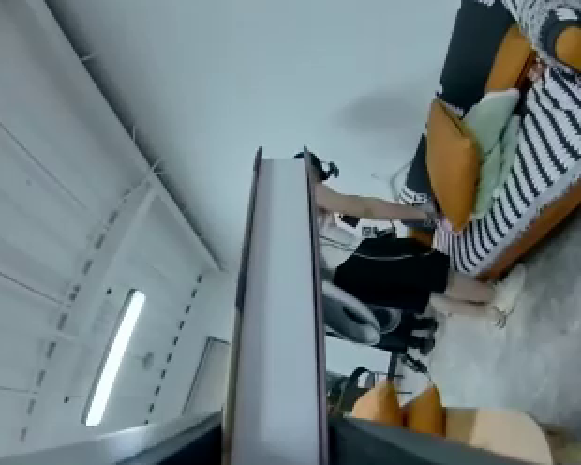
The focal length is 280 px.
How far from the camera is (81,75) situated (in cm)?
150.8

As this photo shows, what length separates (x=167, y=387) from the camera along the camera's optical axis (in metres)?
3.238

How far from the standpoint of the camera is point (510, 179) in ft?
2.993

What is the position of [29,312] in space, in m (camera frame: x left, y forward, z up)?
(1.802, 1.471, -0.471)

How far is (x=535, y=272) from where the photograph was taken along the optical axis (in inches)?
44.16

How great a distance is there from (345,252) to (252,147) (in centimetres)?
104.9

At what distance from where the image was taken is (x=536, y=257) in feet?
3.722

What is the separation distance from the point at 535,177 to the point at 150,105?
2.160 m

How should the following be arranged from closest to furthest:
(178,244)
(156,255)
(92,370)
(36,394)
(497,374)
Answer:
1. (497,374)
2. (36,394)
3. (92,370)
4. (156,255)
5. (178,244)

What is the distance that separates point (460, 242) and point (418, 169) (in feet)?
1.804

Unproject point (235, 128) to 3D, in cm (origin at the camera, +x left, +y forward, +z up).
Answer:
(36.4, 188.1, 70.4)

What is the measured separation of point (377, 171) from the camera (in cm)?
184.5

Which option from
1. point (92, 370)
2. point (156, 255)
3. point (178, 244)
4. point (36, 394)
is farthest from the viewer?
point (178, 244)

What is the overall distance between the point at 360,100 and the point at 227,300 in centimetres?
314.9

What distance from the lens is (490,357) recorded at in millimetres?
1303

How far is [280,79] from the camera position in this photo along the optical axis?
149.4 cm

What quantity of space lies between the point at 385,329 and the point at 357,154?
1.534m

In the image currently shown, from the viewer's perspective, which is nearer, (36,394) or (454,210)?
(454,210)

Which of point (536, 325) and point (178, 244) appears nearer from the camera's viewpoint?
point (536, 325)

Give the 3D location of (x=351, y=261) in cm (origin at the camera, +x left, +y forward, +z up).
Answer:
(-30.5, 140.1, -14.1)

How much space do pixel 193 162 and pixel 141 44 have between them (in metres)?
1.000

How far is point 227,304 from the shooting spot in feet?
12.486
